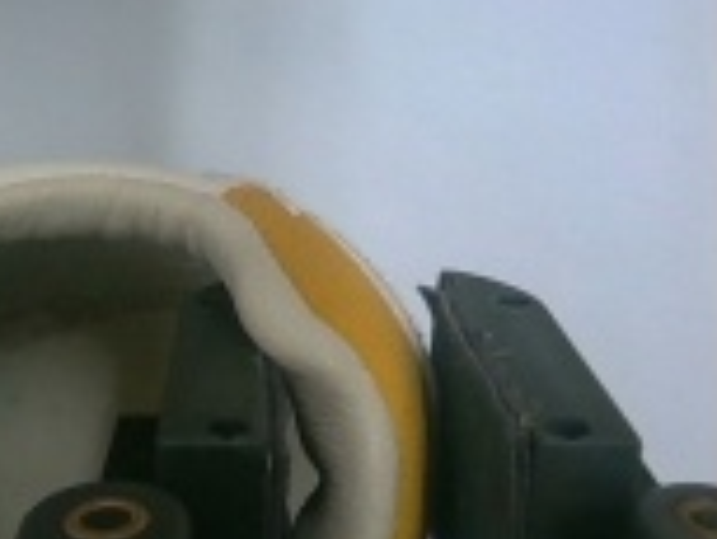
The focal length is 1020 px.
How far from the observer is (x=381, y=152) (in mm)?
175

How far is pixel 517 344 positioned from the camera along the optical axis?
8.4 centimetres

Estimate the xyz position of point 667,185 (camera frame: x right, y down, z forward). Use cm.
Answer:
(5.1, -1.4, 17.7)

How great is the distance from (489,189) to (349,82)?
0.030 m

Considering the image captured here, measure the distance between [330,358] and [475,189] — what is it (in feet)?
0.328

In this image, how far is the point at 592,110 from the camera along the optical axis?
0.178 metres

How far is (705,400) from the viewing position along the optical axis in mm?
171

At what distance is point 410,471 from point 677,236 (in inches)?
4.27

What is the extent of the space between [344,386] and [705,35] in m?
0.129

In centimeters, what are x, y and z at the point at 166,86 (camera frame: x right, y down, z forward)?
(-3.4, -3.1, 17.5)

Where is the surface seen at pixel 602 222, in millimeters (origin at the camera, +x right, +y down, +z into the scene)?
(40, -8, 175)

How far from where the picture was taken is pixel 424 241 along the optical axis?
6.81 inches

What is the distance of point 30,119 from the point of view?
17.3 centimetres

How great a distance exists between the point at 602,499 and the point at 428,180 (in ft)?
0.356

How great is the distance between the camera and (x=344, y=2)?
0.179 metres

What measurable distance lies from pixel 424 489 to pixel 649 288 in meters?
0.101

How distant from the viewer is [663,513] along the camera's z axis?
0.070 meters

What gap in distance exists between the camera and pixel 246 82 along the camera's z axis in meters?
0.176
